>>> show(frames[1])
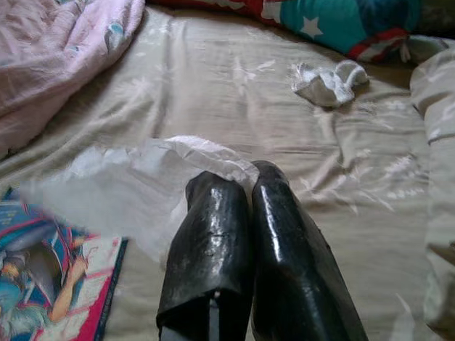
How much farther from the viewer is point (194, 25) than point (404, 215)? With point (404, 215) set to zero depth, point (194, 25) sits at 437 millimetres.
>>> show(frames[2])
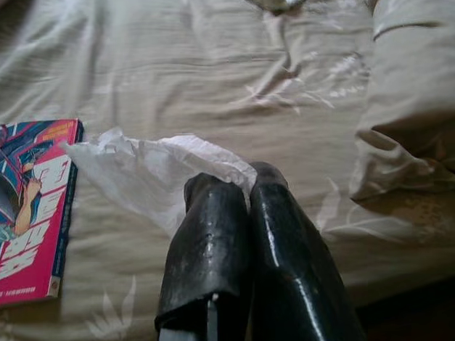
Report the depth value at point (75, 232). In this image, the depth of point (75, 232) is roughly 308 millimetres.
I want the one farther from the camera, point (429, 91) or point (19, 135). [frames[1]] Of point (429, 91) and point (19, 135), the more distant from the viewpoint is point (429, 91).
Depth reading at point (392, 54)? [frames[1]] The camera is separated from point (392, 54) by 786 millimetres.
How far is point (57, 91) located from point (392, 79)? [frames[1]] A straight line from point (57, 91) to point (392, 79) would be 765 millimetres long.
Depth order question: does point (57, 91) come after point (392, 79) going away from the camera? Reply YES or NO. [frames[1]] NO.
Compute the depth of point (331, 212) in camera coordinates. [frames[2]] The camera is separated from point (331, 212) by 357 millimetres.
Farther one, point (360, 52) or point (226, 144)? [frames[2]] Ranking point (360, 52) and point (226, 144) by depth, the farther comes out as point (360, 52).
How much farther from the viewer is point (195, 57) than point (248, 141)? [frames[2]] The depth of point (195, 57) exceeds that of point (248, 141) by 87 millimetres.
